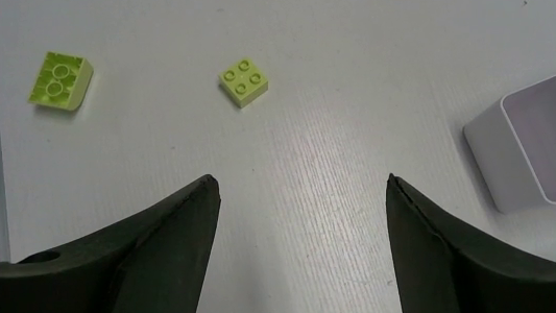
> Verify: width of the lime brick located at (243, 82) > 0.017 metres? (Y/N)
Y
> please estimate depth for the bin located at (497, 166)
The bin located at (497, 166) appears at a camera distance of 35.5 centimetres.
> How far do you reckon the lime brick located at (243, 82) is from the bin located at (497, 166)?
Measured point to point, the lime brick located at (243, 82) and the bin located at (497, 166) are 23.3 centimetres apart.
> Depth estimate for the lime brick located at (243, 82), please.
Relative to the camera, the lime brick located at (243, 82) sits at a depth of 35.7 centimetres.
